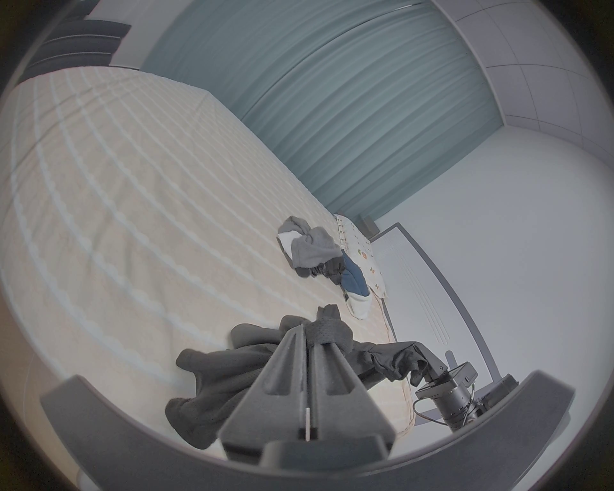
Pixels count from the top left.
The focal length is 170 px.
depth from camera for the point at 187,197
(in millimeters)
315 millimeters
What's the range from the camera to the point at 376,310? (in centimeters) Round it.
91 centimeters
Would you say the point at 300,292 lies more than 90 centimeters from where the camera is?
no
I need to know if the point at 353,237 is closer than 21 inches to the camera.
no
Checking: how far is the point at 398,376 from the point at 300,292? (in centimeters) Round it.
32 centimeters
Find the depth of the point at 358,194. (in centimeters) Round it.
165 centimeters
